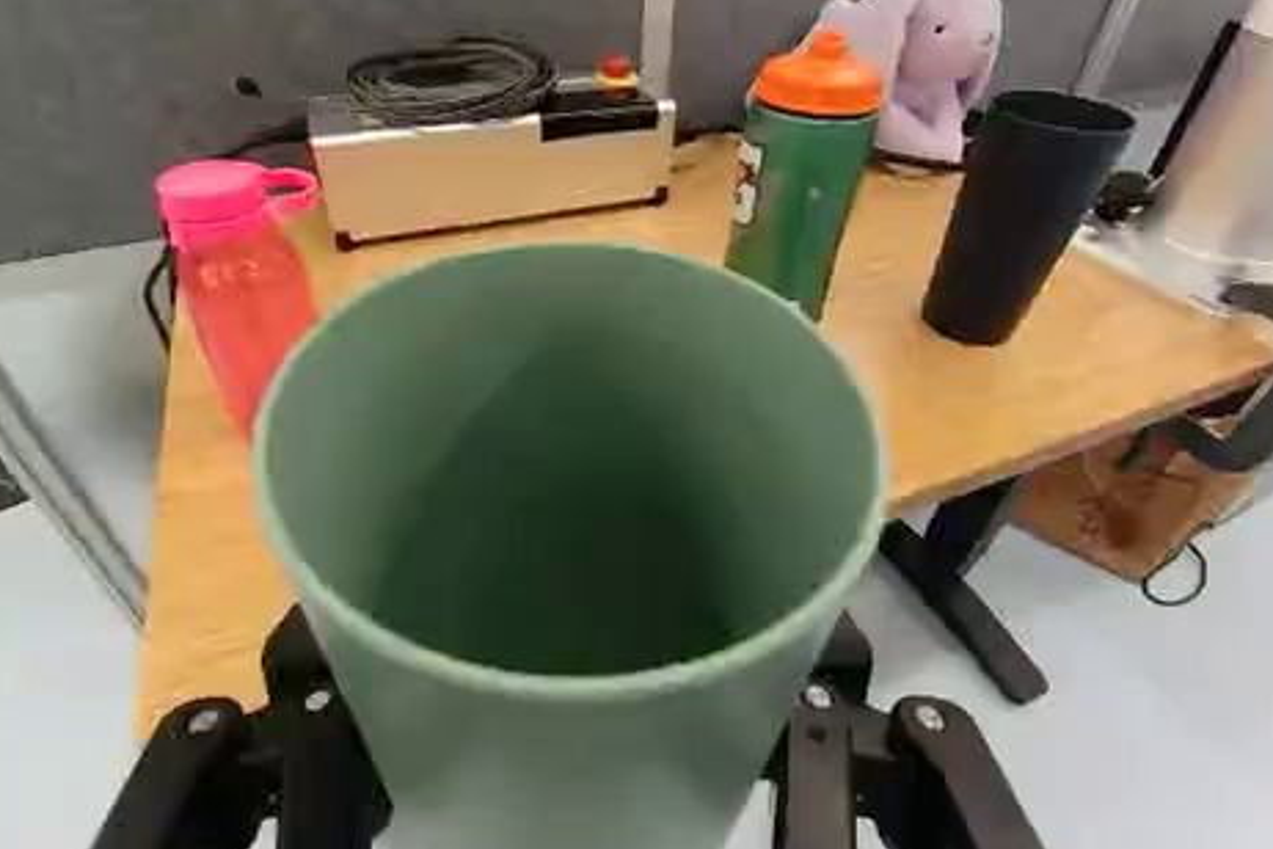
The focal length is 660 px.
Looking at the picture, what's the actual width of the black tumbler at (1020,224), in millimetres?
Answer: 83 millimetres
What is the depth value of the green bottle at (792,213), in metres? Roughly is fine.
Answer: 0.40 metres
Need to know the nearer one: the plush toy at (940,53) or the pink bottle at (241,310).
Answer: the pink bottle
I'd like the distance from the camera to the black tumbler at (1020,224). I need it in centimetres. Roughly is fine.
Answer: 46 centimetres
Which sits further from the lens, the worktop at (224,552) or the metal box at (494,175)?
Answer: the metal box
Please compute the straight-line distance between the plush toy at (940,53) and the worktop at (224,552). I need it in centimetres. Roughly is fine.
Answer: 83 centimetres
